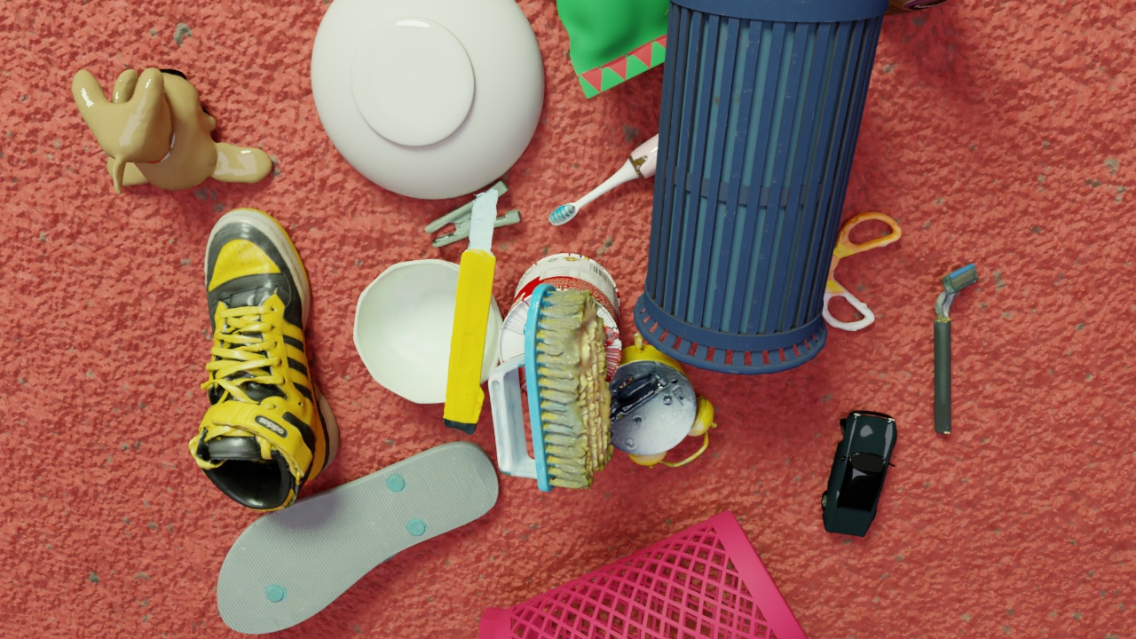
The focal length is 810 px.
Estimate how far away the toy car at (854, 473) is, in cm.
68.6
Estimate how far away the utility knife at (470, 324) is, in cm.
60.6
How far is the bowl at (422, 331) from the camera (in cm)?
65.1
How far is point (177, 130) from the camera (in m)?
0.548
